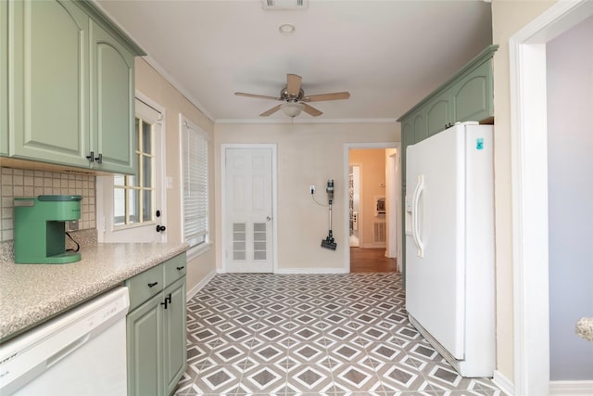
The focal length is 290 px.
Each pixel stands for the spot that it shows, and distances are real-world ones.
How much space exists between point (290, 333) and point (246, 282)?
176cm

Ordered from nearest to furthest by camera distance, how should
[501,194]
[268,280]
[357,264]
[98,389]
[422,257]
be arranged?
[98,389]
[501,194]
[422,257]
[268,280]
[357,264]

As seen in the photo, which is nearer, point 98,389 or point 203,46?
point 98,389

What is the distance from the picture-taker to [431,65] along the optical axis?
284 cm

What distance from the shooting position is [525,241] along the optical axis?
164 centimetres

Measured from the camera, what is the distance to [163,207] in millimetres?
2934

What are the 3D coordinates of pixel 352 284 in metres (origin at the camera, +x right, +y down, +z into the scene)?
(0.80, 1.22, 4.18)

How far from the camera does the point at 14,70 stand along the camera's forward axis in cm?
110

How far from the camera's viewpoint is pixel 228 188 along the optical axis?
4840 mm

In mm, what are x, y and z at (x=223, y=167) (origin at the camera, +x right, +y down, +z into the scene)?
(-1187, -499, 4801)

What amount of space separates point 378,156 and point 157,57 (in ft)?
18.6

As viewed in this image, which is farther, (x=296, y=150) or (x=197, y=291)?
(x=296, y=150)

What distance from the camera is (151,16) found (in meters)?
2.05

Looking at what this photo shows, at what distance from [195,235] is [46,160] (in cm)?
274

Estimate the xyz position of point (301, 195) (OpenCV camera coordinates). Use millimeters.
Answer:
(83, -45, 4809)

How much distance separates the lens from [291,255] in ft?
15.8

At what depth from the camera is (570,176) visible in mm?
1748

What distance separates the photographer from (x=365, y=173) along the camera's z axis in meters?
7.29

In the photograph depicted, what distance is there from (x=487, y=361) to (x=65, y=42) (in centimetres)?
300

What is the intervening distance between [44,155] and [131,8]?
1.32m

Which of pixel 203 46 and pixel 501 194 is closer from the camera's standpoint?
pixel 501 194

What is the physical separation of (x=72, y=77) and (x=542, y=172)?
96.6 inches

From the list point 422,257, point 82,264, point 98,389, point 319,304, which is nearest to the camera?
point 98,389
